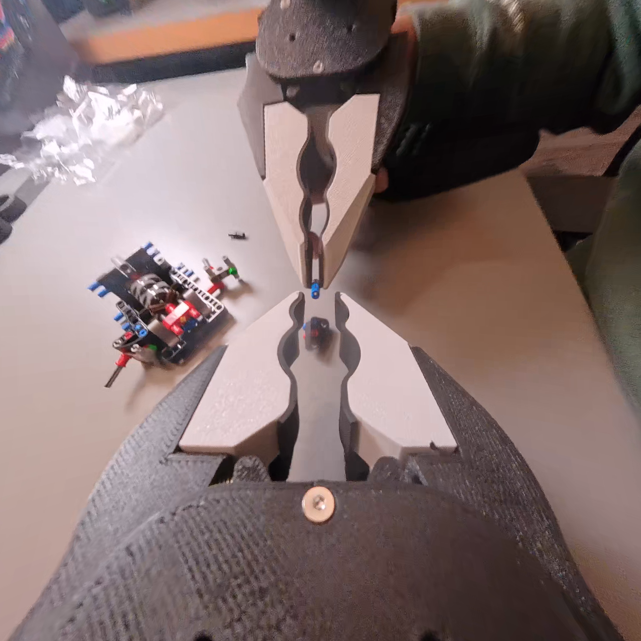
distance camera pixel 15,540
Measure in centimetres. No need to be exact.
16 cm

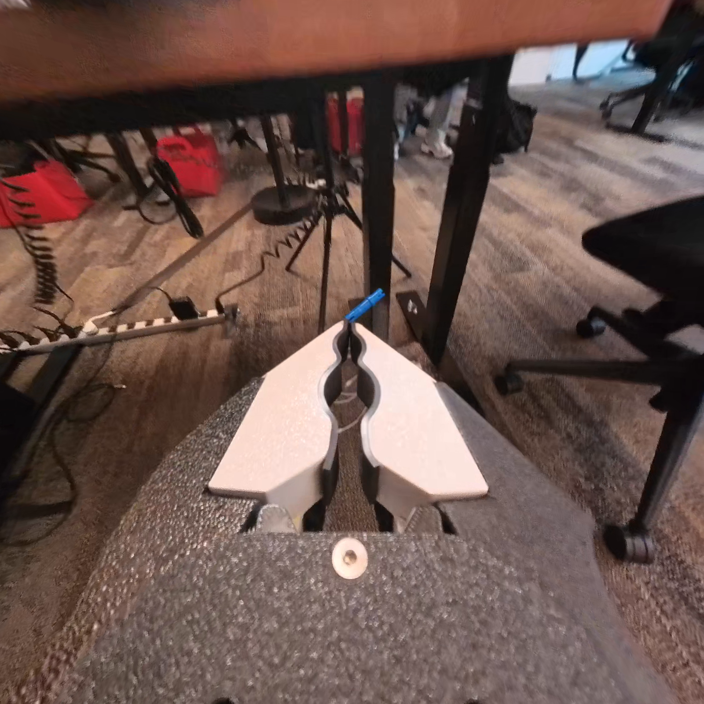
distance camera pixel 63,207
Measure in centimetres. No need to be exact.
176 cm

